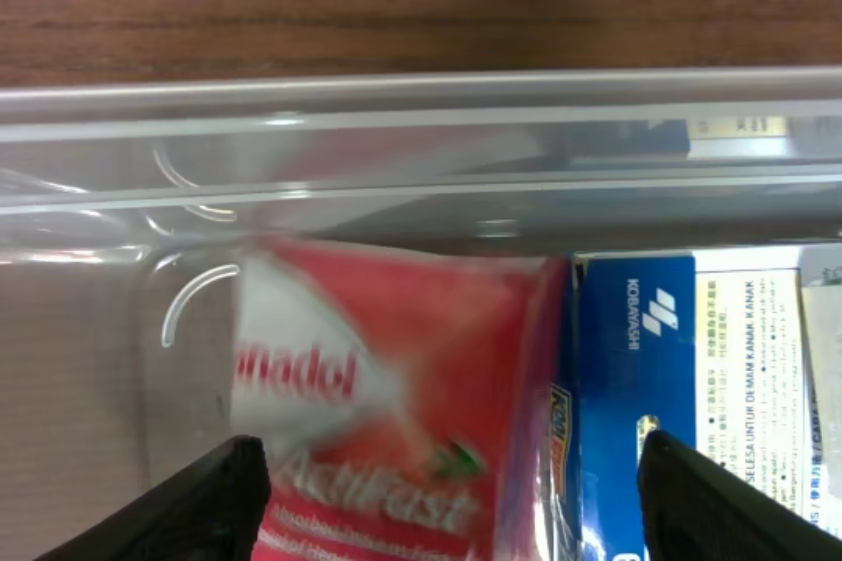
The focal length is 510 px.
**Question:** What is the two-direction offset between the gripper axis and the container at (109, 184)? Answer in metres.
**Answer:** left by 0.10 metres and up by 0.03 metres

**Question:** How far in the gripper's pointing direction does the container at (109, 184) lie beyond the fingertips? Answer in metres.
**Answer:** around 0.07 metres

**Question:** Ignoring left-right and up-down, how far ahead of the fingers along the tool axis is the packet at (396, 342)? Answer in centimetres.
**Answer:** around 2 centimetres

